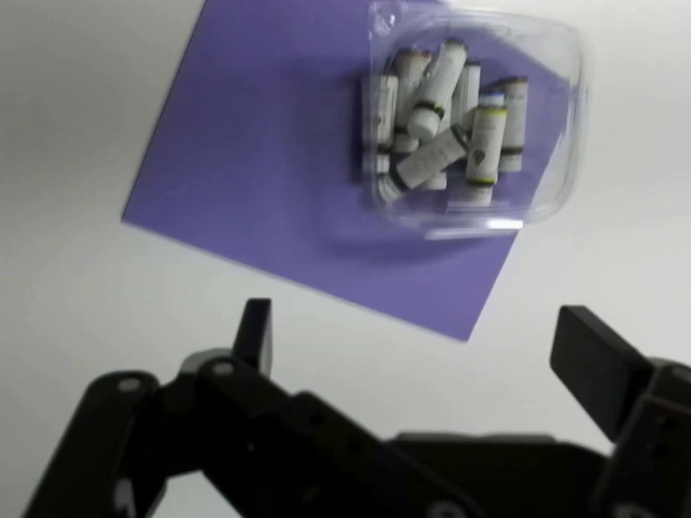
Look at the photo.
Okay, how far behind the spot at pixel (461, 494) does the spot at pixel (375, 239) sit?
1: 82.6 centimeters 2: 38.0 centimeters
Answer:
2: 38.0 centimeters
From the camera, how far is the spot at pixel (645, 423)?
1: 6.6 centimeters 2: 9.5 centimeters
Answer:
2: 9.5 centimeters
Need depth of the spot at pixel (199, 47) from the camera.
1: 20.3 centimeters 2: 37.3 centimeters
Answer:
2: 37.3 centimeters
